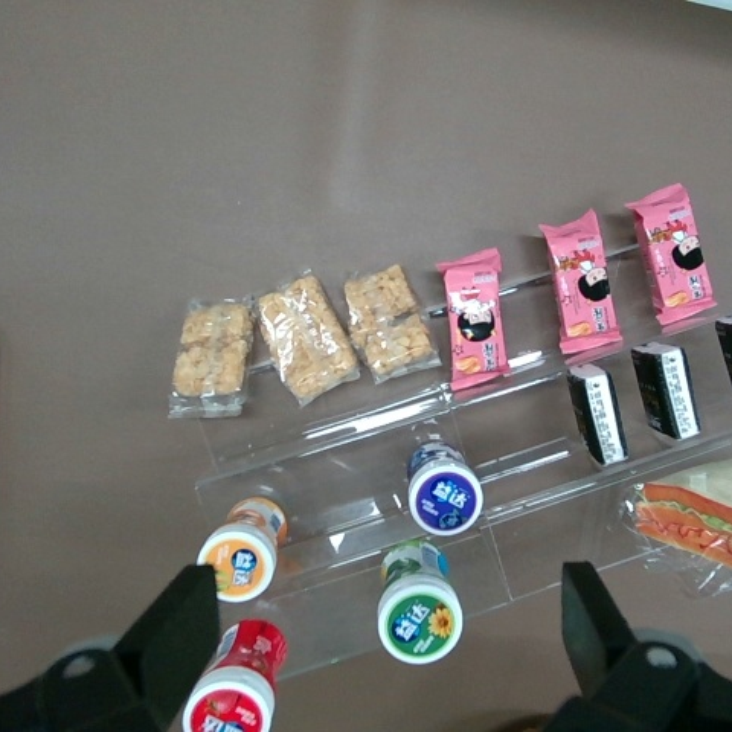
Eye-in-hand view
Where does the green gum at [420, 607] lie vertically with respect to the gripper's line of approach, according to the wrist camera?
[a] up by 5.1 inches
[b] down by 5.1 inches
[b]
Looking down the gripper's axis, how far ahead of the tips is the green gum at [420, 607]?
[a] 24.8 inches
[b] 8.1 inches
[c] 14.2 inches
[b]
